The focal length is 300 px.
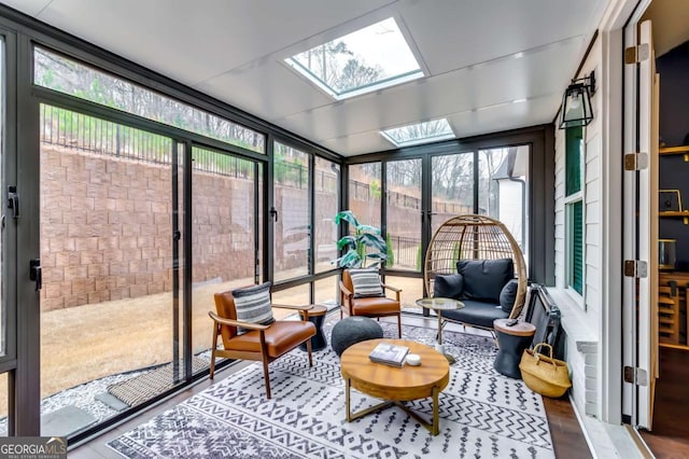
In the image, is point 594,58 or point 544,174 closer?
point 594,58

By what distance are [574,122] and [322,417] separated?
9.58 ft

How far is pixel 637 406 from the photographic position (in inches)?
74.7

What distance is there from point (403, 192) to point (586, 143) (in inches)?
105

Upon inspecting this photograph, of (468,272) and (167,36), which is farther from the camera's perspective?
(468,272)

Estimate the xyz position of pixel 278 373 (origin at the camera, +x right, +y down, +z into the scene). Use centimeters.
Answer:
(-63, 136, 287)

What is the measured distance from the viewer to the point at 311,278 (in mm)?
4469

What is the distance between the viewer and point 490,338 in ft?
12.1

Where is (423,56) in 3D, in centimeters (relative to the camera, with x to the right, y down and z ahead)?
(58, -126, 222)

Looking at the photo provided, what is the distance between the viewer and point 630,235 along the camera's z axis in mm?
1886

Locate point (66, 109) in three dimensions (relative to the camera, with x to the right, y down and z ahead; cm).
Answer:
(-181, -78, 198)

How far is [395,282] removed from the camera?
4980 mm

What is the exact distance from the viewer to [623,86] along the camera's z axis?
1.89 m

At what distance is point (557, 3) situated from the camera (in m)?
1.70

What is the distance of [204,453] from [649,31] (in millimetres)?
3648

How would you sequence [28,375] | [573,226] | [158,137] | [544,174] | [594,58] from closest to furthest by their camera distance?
[28,375], [594,58], [158,137], [573,226], [544,174]

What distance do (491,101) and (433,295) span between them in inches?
91.5

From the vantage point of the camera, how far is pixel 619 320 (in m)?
1.90

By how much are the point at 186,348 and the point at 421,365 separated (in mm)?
2027

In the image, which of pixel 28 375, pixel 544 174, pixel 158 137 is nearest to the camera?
pixel 28 375

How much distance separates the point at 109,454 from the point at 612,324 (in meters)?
3.22

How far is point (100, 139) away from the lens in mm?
2168

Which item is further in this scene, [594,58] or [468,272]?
[468,272]
